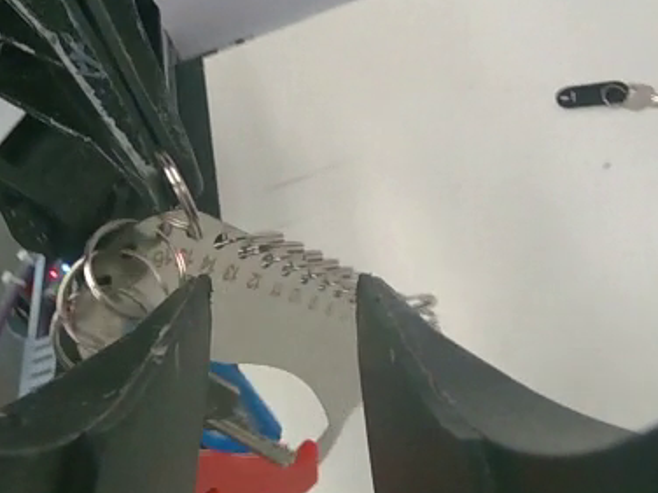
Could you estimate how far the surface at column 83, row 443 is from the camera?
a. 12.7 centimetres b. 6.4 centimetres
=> b
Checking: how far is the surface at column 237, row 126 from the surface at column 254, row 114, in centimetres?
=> 1.9 centimetres.
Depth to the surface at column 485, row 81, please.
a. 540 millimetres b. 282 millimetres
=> a
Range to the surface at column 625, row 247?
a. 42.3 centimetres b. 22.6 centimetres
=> a
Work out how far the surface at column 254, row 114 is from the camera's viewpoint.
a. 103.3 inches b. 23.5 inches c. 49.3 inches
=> b
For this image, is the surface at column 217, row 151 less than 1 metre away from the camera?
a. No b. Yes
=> b
